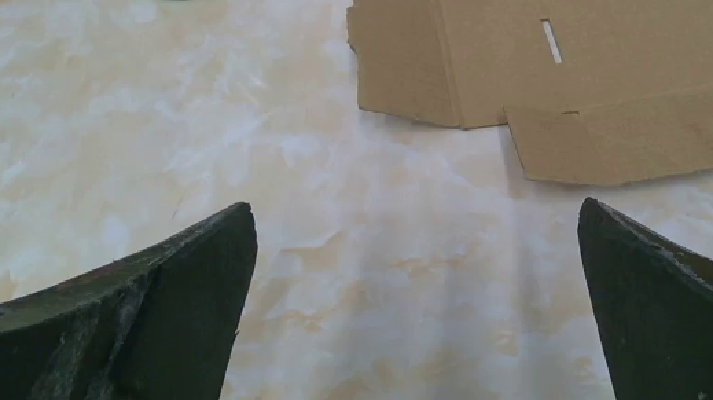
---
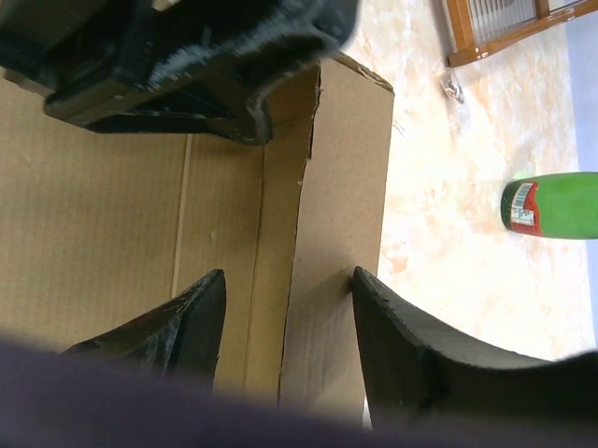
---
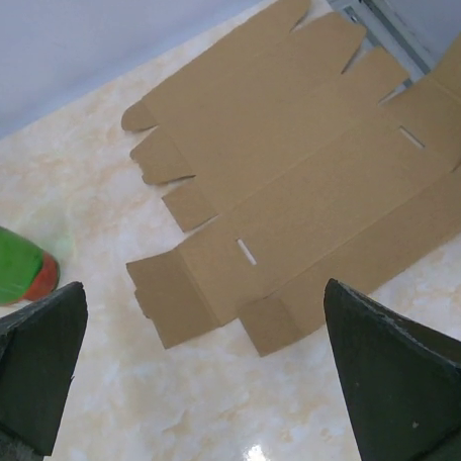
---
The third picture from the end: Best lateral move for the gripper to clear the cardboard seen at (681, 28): left.
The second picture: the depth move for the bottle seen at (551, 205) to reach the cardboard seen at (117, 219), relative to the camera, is closer
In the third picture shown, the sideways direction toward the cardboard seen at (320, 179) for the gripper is right.
